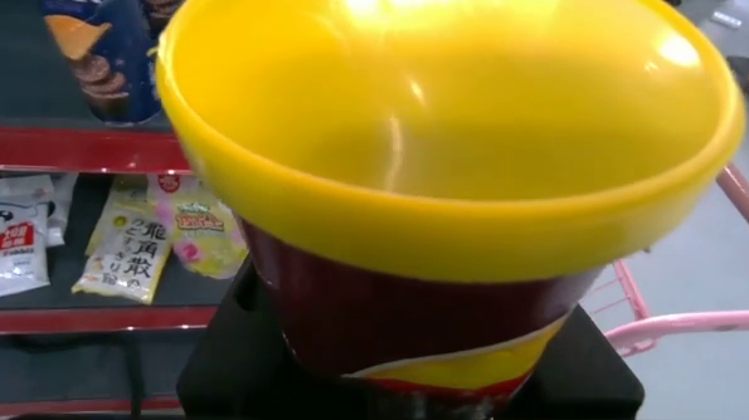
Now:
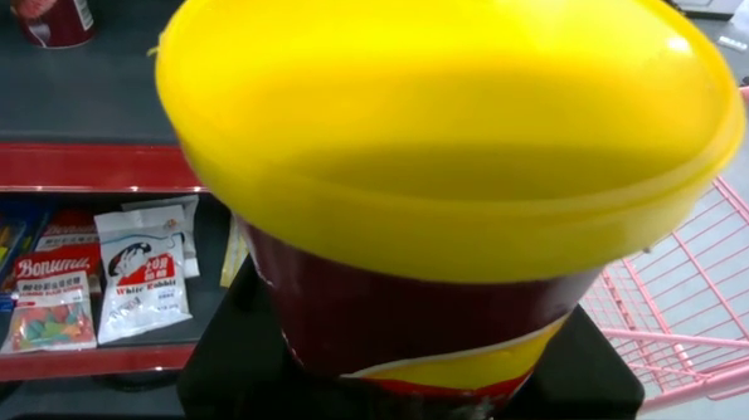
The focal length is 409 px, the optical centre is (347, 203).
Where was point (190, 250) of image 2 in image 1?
[60, 220]
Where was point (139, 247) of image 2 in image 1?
[0, 215]
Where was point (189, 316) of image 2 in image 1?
[46, 283]
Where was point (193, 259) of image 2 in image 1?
[58, 228]
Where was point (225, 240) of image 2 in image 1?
[100, 210]
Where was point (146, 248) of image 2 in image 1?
[8, 216]
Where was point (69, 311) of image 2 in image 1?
out of view
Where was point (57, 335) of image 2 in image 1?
out of view
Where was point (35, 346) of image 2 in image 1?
out of view
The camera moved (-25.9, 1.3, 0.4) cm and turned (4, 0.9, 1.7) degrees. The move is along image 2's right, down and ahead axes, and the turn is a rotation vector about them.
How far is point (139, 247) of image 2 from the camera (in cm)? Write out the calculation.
In image 1: (0, 215)
Lens distortion: small
Corrected for the turn = (0, 215) rotated by (-4, -0.9, -1.7) degrees = (-12, 255)
Parallax in x = -12 - 139 = -151 px
Pixels from centre = -12 - 347 = -359 px
Depth = (focal length * move right - pixels from centre * move ahead) / parallax = (409 * (-25.9) - (-359) * 0.4) / (-151) = (-10593.1 - (-143.6)) / (-151) = -10449.5 / (-151) = 69.2 cm
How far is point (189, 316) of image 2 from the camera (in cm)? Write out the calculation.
In image 1: (46, 283)
Lens distortion: small
Corrected for the turn = (46, 283) rotated by (-4, -0.9, -1.7) degrees = (34, 324)
Parallax in x = 34 - 189 = -155 px
Pixels from centre = 34 - 347 = -313 px
Depth = (focal length * move right - pixels from centre * move ahead) / parallax = (409 * (-25.9) - (-313) * 0.4) / (-155) = (-10593.1 - (-125.2)) / (-155) = -10467.9 / (-155) = 67.5 cm
